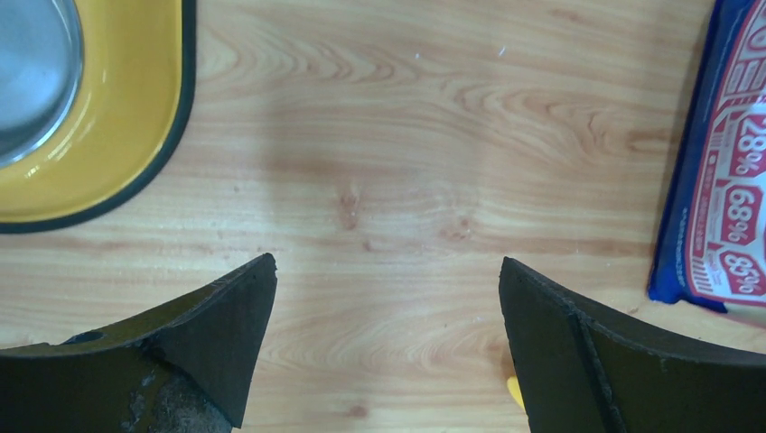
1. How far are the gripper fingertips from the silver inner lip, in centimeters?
22.8
